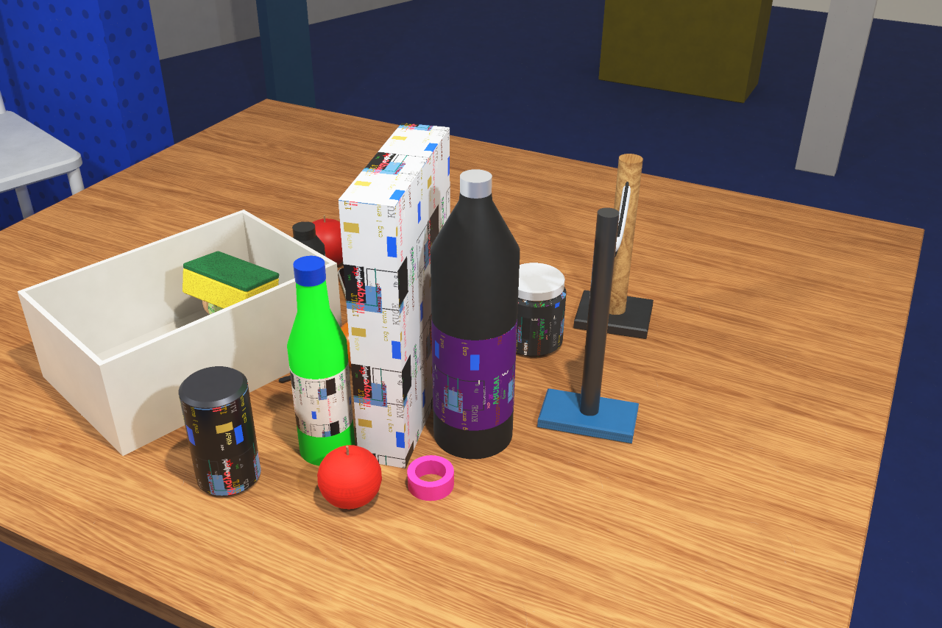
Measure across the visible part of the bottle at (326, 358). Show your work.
True size: about 5.7 cm
Edges: (289, 363), (347, 356)
Size in the image = sqrt((347 - 289)^2 + (363 - 356)^2) = 58 px
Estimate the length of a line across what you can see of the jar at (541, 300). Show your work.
True size: about 11.4 cm
Edges: (539, 356), (543, 264)
Size in the image = sqrt((543 - 539)^2 + (356 - 264)^2) = 92 px
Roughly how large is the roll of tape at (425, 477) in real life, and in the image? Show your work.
True size: about 4.6 cm
Edges: (408, 477), (453, 477)
Size in the image = 453 - 408 = 45 px
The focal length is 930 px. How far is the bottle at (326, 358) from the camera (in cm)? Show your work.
Distance = focal length * true size / size in the image = 930 * 5.7 / 58 = 91.4 cm
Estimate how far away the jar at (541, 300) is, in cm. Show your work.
Distance = focal length * true size / size in the image = 930 * 11.4 / 92 = 115.2 cm
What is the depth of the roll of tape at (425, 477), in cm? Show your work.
Distance = focal length * true size / size in the image = 930 * 4.6 / 45 = 95.1 cm
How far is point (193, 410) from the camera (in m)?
0.883
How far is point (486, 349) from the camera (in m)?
0.919
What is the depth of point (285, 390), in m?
1.095
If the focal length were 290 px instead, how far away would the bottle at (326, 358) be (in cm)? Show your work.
Distance = focal length * true size / size in the image = 290 * 5.7 / 58 = 28.5 cm
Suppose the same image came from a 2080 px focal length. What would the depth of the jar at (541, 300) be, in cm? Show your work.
Distance = focal length * true size / size in the image = 2080 * 11.4 / 92 = 257.7 cm
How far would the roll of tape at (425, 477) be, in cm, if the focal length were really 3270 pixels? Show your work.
Distance = focal length * true size / size in the image = 3270 * 4.6 / 45 = 334.3 cm
